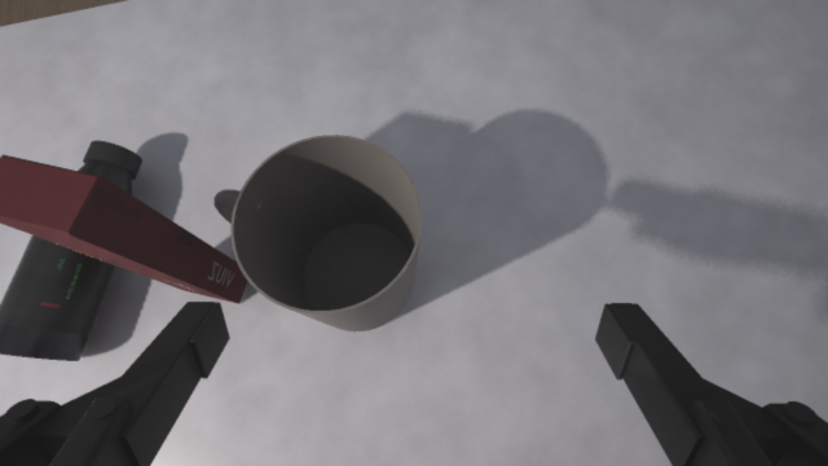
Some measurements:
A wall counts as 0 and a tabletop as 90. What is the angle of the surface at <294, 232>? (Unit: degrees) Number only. 2
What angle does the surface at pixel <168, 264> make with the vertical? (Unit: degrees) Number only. 0
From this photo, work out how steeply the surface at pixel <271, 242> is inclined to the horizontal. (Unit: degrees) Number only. 88
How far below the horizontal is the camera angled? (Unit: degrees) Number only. 71
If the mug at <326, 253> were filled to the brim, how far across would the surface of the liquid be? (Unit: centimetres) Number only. 7.9
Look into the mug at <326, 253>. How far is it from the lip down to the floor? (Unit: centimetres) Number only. 10.3
